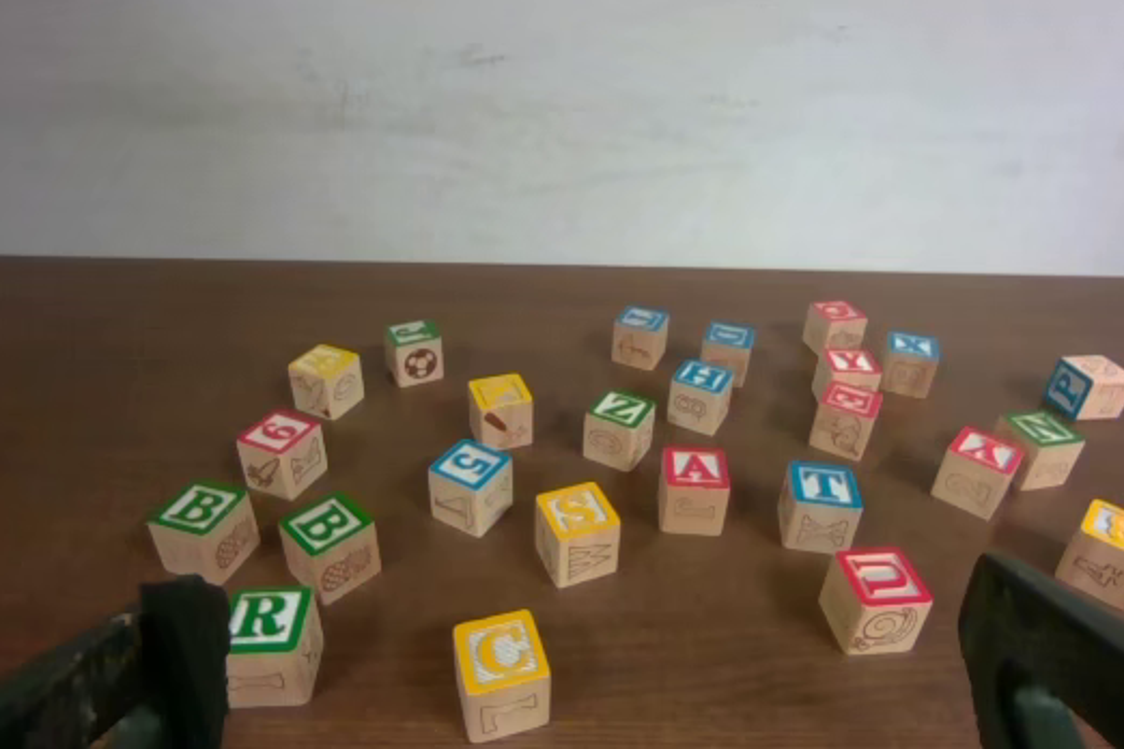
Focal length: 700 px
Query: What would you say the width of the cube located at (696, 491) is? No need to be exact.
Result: Approximately 3 centimetres.
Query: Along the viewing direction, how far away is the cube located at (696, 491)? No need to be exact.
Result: Approximately 33 centimetres.
